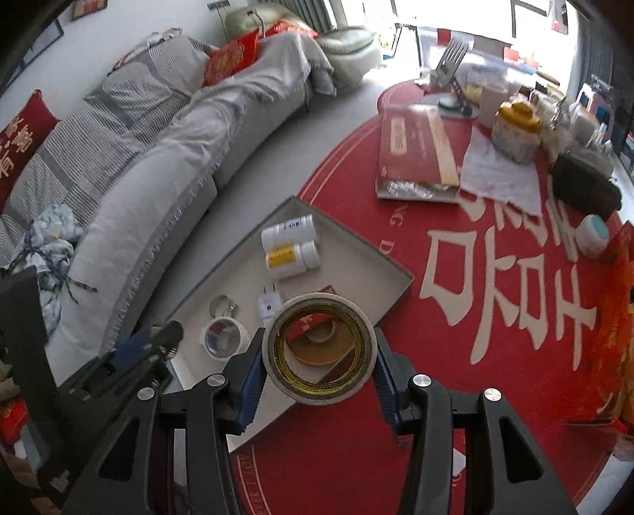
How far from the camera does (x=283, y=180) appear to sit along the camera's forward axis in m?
1.093

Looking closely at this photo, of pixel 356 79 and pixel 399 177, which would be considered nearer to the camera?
pixel 399 177

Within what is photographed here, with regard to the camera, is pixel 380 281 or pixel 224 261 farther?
pixel 224 261

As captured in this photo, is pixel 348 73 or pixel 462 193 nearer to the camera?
pixel 462 193

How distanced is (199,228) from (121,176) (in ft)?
1.563

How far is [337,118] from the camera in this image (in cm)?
129.3

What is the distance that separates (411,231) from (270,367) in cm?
26.3

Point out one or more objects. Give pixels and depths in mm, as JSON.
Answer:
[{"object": "red table", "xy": [495, 336], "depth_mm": 210}]

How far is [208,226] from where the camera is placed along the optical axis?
3.492ft

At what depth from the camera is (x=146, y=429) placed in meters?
0.047

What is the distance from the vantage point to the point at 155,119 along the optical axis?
879 millimetres

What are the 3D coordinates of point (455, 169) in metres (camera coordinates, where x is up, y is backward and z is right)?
(0.151, -0.300, 0.203)

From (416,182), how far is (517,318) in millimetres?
222

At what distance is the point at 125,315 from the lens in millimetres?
649

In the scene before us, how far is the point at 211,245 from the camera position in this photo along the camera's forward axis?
100.1cm

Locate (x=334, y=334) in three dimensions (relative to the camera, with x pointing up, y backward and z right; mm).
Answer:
(-64, -245, 16)

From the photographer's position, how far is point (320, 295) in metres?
0.101

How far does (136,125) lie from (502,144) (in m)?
1.461
